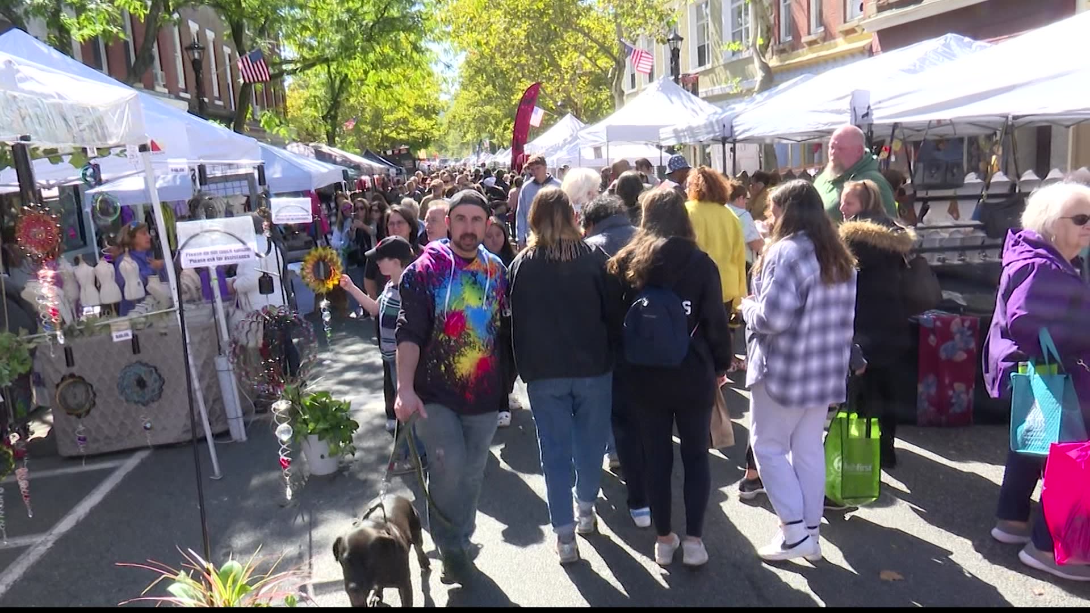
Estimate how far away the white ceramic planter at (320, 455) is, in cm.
534.8
